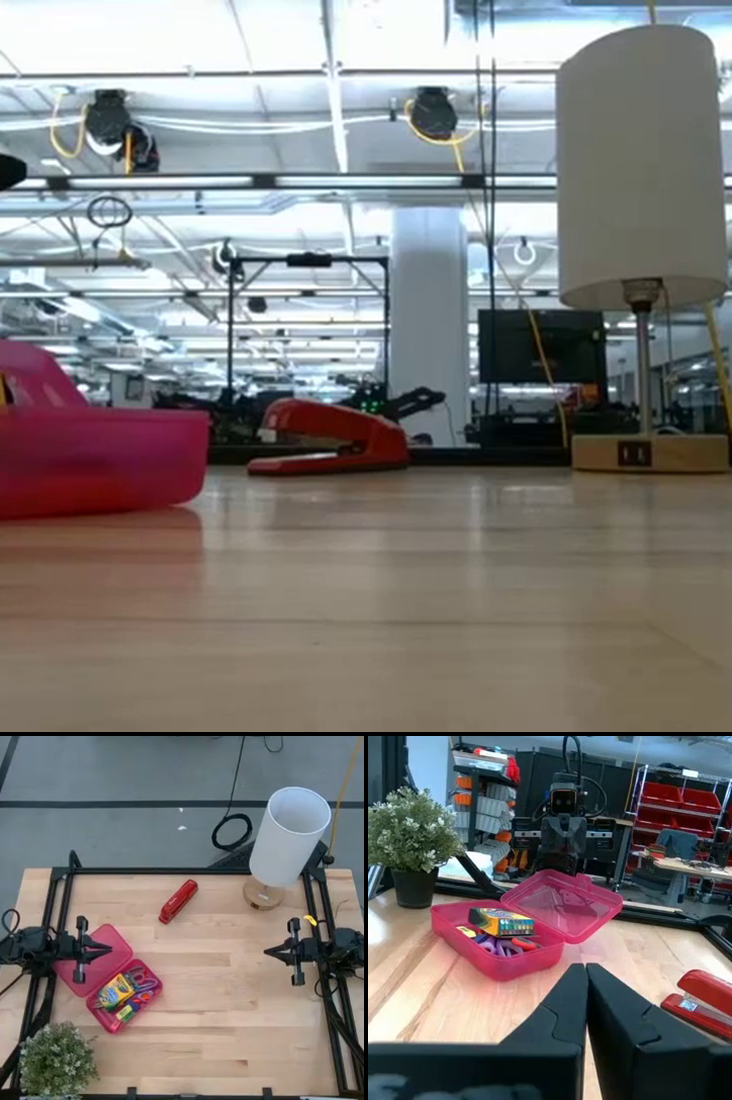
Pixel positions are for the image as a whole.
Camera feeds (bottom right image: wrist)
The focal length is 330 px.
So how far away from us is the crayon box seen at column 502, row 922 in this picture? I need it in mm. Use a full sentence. In this image, the depth of the crayon box seen at column 502, row 922 is roughly 501 mm.
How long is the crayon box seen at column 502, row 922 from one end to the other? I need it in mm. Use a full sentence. The real-world length of the crayon box seen at column 502, row 922 comes to approximately 112 mm.
